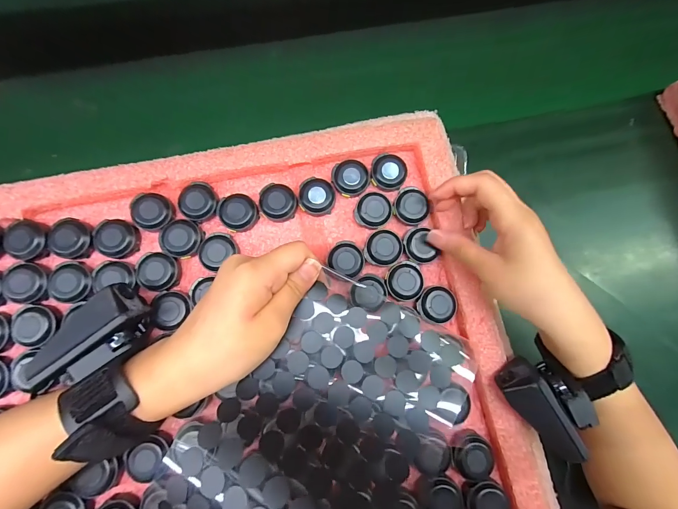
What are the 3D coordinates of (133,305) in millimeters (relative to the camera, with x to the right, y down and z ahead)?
(-133, 33, 214)

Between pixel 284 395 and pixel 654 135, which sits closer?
pixel 284 395

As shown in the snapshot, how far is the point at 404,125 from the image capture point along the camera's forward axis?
265 millimetres

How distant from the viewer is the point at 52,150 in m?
0.351

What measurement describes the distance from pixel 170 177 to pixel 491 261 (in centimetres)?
24.6

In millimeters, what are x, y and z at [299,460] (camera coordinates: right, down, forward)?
(-21, 108, 176)

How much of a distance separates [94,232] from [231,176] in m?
0.108

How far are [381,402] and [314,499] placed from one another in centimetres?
6.1

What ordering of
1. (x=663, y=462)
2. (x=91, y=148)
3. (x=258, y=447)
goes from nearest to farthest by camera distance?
(x=258, y=447) → (x=663, y=462) → (x=91, y=148)

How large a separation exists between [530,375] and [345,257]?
0.490ft

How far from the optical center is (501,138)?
1.189 ft

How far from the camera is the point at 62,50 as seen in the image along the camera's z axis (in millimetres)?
386

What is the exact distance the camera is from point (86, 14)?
0.361m

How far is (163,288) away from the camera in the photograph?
0.815ft

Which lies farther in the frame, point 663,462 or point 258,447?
point 663,462

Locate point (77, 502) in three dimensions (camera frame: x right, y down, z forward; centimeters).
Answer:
(-17.3, 16.3, 22.4)

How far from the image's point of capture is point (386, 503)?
168 millimetres

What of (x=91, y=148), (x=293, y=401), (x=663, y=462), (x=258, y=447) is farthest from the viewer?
(x=91, y=148)

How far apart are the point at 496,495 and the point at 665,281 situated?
294 millimetres

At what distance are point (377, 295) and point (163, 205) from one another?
17.8cm

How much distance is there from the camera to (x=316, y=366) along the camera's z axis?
0.694 ft

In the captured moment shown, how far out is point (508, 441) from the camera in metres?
0.232
